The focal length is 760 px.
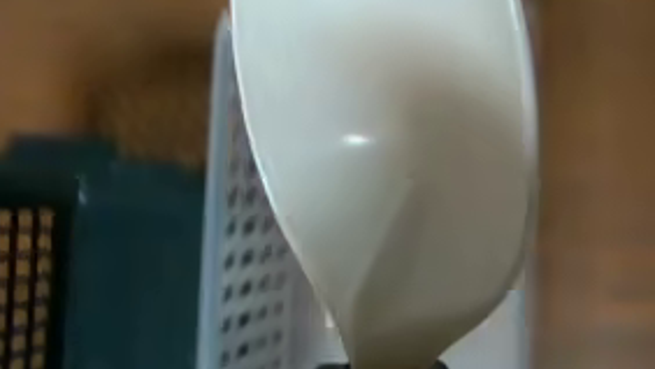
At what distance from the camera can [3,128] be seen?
437 mm

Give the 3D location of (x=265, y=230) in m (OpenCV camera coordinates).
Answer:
(-0.027, 0.021, 0.343)

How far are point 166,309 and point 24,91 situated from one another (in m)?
0.15

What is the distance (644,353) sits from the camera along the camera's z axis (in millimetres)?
339

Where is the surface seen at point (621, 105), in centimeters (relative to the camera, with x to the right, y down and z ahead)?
(13.8, -3.7, 34.3)

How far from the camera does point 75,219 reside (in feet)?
1.28

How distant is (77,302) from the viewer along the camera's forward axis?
39.7 cm

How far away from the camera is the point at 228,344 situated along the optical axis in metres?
0.31

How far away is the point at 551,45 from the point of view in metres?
0.35

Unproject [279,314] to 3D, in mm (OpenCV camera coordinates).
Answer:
(-22, 61, 362)

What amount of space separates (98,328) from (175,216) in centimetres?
6.9

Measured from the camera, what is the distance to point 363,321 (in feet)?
0.30

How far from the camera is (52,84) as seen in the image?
16.87 inches

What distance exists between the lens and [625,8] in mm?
343

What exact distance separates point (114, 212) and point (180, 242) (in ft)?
0.12
